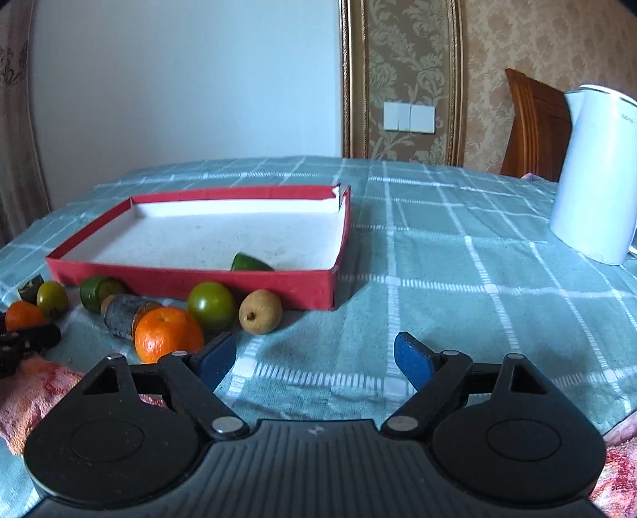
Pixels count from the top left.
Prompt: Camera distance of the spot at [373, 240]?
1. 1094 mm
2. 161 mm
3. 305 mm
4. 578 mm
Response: 3. 305 mm

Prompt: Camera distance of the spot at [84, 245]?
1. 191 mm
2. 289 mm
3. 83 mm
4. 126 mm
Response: 2. 289 mm

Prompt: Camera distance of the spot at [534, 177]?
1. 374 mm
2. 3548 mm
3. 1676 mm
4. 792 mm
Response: 4. 792 mm

